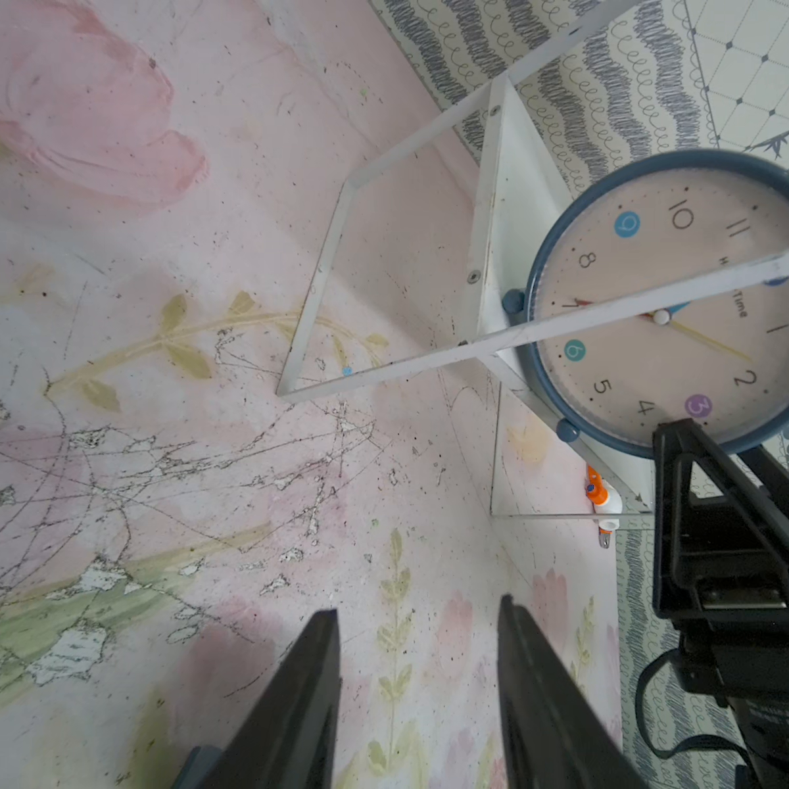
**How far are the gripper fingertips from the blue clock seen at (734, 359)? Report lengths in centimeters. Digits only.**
17.2

